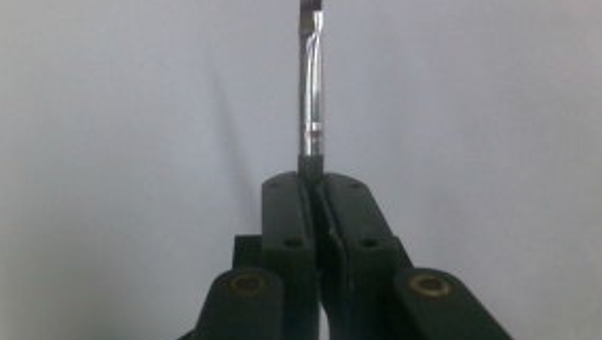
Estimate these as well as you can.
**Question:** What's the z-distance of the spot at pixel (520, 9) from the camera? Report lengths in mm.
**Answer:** About 192 mm.

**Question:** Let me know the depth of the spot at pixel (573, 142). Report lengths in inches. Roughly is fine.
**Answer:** About 7 in.

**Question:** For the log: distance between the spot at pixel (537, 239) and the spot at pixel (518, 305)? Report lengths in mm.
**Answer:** About 25 mm.

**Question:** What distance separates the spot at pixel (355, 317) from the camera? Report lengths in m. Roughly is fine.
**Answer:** About 0.08 m.

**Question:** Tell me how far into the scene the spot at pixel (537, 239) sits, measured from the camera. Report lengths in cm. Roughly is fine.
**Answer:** About 17 cm.

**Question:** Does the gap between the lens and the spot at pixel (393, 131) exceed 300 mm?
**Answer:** No.

